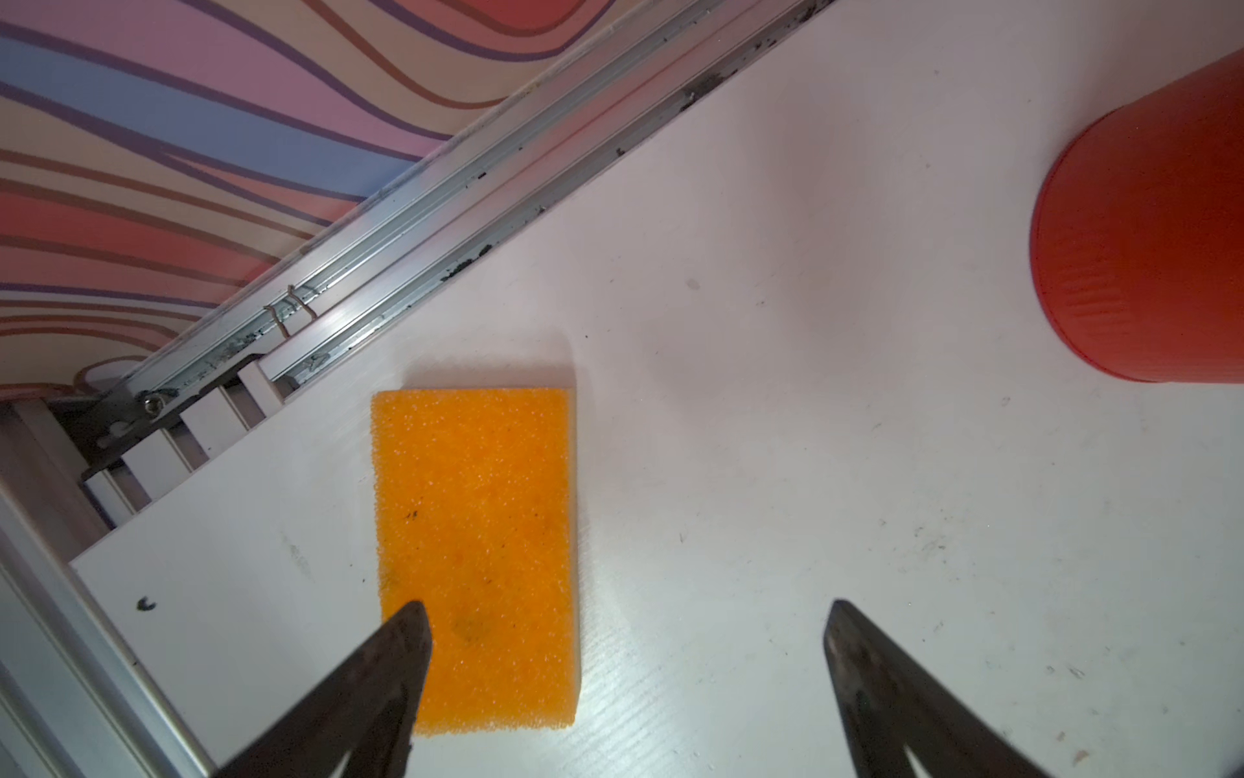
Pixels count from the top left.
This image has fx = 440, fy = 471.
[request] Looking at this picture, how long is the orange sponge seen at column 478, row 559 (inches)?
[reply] 5
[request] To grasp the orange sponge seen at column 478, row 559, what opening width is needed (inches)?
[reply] 3
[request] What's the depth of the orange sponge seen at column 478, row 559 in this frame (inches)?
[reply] 6
